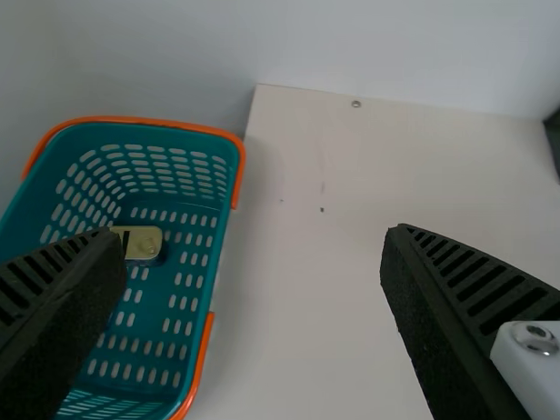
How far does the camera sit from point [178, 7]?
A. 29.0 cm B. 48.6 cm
B
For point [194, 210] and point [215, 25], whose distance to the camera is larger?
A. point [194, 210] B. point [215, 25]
A
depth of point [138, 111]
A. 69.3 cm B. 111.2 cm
A
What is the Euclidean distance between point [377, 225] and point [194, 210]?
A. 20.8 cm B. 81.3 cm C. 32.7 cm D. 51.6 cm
C
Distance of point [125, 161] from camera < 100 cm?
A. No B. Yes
B
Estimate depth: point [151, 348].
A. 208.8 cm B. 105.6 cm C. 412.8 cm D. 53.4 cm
D
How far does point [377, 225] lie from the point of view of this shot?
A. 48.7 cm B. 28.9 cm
A
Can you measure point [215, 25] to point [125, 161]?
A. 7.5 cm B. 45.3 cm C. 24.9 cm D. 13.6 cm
C
